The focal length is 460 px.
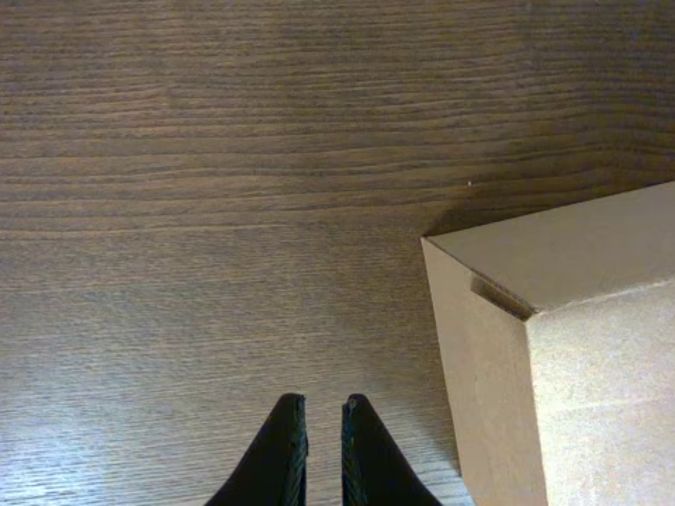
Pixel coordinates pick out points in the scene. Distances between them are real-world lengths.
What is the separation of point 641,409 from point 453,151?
4.87 inches

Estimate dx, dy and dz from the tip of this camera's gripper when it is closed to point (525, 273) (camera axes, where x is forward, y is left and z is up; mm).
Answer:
(40, -57, 28)

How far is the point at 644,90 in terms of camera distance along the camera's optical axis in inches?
8.01

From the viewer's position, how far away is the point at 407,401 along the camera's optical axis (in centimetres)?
22.6

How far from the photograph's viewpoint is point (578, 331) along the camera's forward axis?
113mm

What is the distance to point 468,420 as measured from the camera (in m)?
0.20

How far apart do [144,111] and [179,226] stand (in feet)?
0.17

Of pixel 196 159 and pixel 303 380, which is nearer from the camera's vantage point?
pixel 196 159

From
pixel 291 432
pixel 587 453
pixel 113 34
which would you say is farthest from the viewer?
pixel 113 34

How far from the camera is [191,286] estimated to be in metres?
0.21

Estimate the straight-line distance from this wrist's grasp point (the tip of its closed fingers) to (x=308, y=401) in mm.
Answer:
134

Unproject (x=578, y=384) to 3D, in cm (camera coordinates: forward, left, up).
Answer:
(11.6, -6.1, -3.3)

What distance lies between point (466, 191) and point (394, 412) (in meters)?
0.11

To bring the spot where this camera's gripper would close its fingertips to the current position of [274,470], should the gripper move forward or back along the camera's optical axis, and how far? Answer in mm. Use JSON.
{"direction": "back", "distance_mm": 32}

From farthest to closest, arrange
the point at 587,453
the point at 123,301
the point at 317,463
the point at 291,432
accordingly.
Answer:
1. the point at 317,463
2. the point at 123,301
3. the point at 587,453
4. the point at 291,432

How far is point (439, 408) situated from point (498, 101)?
148 millimetres

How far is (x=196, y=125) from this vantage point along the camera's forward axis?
0.636 ft

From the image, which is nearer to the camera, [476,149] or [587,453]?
[587,453]

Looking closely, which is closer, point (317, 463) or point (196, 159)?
point (196, 159)

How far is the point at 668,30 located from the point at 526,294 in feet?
0.54

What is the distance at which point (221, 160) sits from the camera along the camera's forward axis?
197 mm

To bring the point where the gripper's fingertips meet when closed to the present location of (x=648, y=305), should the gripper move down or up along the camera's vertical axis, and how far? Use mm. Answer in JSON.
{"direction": "up", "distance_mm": 21}

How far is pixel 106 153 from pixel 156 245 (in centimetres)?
4.4

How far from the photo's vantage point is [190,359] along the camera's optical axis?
21.4cm

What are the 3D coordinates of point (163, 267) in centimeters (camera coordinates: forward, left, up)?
(20.5, 7.8, -0.7)

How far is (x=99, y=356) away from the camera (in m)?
0.21

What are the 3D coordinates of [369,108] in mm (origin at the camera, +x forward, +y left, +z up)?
(197, -14, 62)
